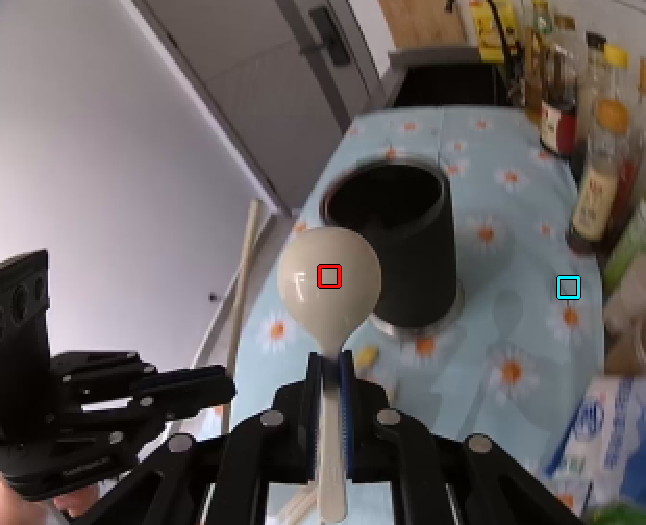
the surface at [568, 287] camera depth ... 26 centimetres
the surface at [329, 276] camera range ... 11 centimetres
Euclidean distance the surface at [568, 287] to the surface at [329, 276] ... 32 centimetres
